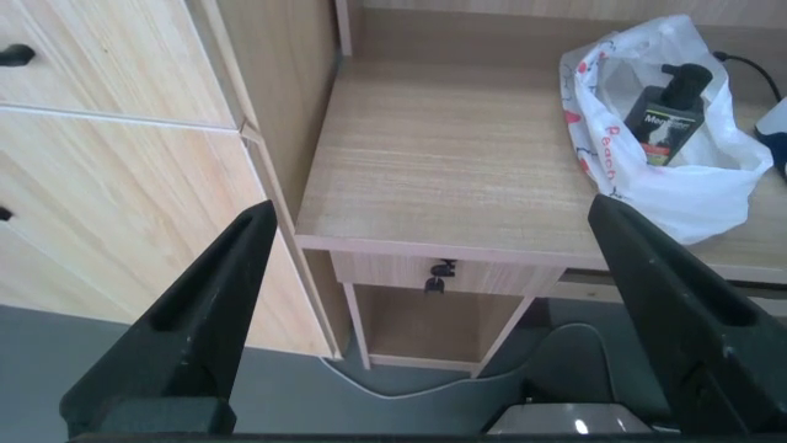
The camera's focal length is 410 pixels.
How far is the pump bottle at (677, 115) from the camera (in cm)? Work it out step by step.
True size ≈ 6.8 cm
Edge pixels: (645, 88), (695, 130)
Size in pixels = √((695 − 645)² + (130 − 88)²) = 65 px
Depth = focal length × true size ÷ size in pixels = 410 × 6.8 ÷ 65 = 42.9 cm
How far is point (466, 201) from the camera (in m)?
0.471
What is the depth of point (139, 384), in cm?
7.0
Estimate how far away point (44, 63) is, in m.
0.337
